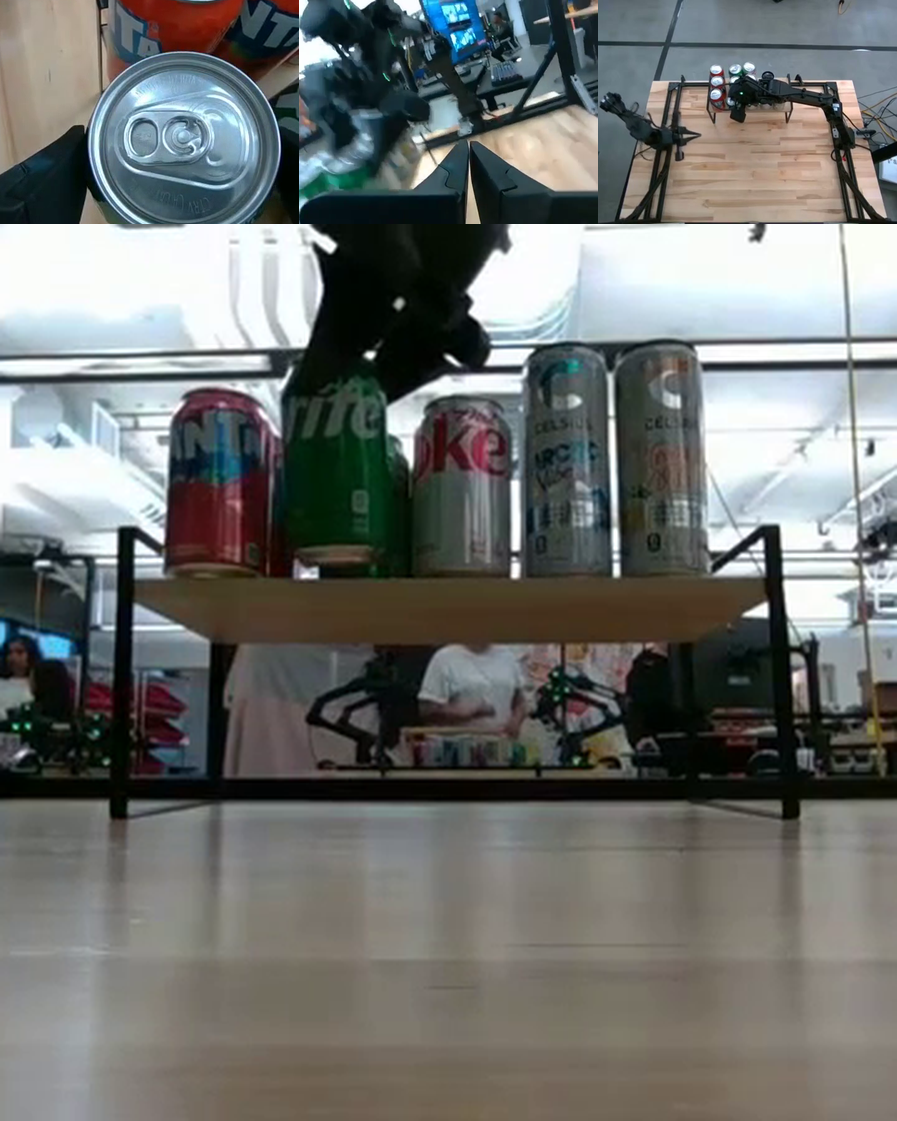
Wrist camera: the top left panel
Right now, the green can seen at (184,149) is 21 millimeters from the gripper tips.
